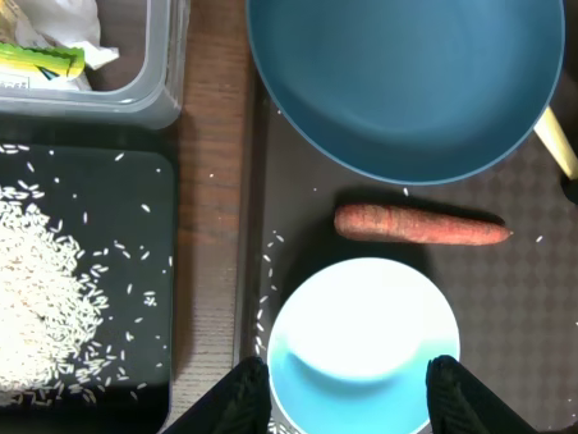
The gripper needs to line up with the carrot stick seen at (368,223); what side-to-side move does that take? 0.6 inches to the right
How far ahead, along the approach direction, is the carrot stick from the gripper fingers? 6.8 inches
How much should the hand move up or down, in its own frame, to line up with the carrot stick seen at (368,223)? 1.7 inches down
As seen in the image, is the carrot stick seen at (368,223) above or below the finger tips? above
